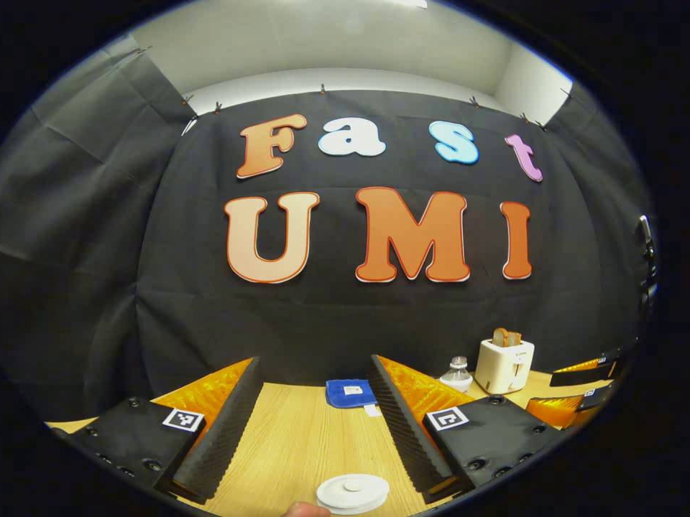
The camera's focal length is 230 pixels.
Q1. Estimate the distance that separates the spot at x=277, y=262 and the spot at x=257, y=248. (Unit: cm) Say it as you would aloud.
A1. Eight centimetres.

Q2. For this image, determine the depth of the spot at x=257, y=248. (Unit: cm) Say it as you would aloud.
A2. Sixty-eight centimetres.

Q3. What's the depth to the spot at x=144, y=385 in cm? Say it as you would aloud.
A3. Forty-six centimetres.

